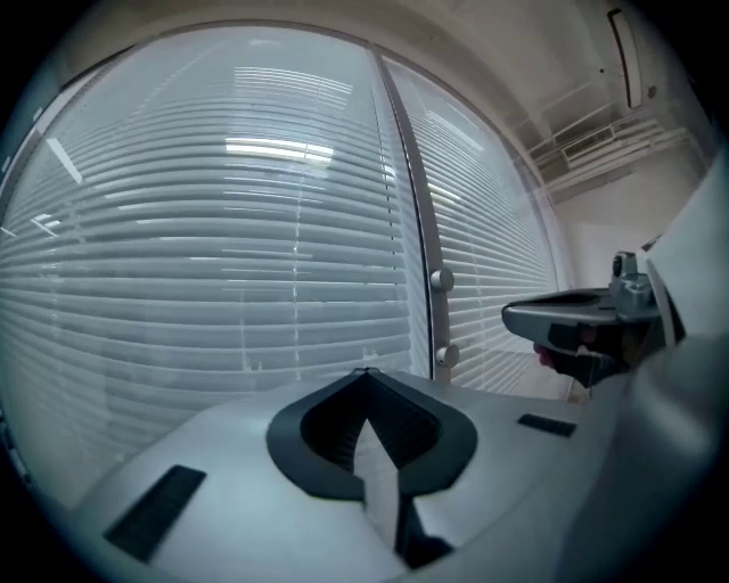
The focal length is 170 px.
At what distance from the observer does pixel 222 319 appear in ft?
0.366

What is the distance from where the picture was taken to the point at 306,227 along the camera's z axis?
0.155 metres

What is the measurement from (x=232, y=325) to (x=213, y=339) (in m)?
0.020

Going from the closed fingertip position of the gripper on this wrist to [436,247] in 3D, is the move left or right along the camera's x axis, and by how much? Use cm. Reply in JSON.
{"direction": "right", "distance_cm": 8.9}

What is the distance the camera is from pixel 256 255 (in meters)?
0.129

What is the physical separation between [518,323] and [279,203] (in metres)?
0.243

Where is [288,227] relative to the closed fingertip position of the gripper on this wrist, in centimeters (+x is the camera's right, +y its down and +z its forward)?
(-7.8, -11.1, 3.4)

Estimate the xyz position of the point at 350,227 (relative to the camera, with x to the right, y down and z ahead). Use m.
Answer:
(-0.016, -0.068, 0.178)

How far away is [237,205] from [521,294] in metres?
0.580

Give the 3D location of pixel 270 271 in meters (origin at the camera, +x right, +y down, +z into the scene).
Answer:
(-0.080, -0.016, 0.134)

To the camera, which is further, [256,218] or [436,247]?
[436,247]

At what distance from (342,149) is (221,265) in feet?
0.641

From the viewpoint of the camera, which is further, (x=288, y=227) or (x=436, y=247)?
(x=436, y=247)

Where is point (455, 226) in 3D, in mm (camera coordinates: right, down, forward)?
(150, -108, 260)

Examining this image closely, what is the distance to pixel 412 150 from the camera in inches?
9.21

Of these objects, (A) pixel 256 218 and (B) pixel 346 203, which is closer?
(A) pixel 256 218

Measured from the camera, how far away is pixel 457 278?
0.252 meters

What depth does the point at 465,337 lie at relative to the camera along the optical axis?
248 mm

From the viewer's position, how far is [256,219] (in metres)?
0.131

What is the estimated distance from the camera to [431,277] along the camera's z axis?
213 millimetres

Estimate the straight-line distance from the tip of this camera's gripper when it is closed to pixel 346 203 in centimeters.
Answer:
16.8

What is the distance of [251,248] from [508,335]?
1.560 ft

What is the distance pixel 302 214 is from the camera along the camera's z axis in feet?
0.504

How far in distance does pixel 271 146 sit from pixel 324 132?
74 millimetres
